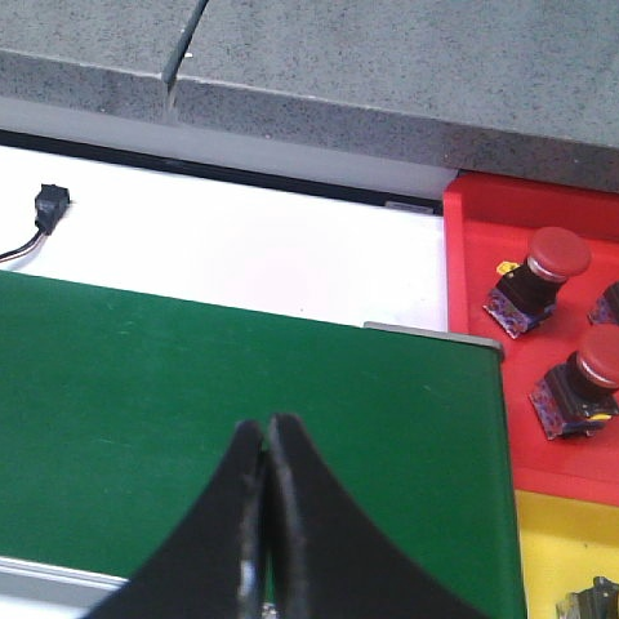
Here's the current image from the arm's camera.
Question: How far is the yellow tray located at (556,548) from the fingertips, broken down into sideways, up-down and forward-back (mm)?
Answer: 159 right / 186 down / 187 forward

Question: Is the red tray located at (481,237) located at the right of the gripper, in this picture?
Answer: yes

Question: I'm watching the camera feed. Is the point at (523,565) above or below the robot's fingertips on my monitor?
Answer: below

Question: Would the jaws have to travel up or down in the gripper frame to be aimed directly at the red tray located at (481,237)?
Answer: down

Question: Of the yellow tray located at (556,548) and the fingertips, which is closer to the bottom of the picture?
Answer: the yellow tray located at (556,548)

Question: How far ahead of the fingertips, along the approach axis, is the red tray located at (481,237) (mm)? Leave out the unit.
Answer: 386

